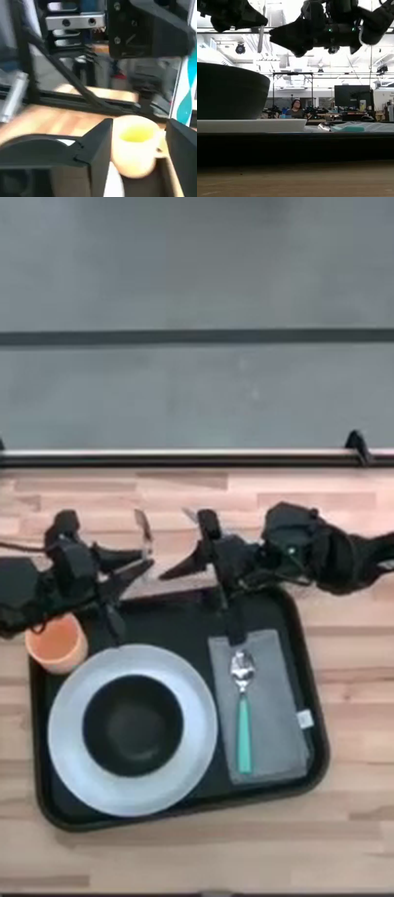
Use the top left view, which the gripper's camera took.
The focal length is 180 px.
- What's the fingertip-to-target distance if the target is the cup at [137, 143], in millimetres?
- 186 millimetres
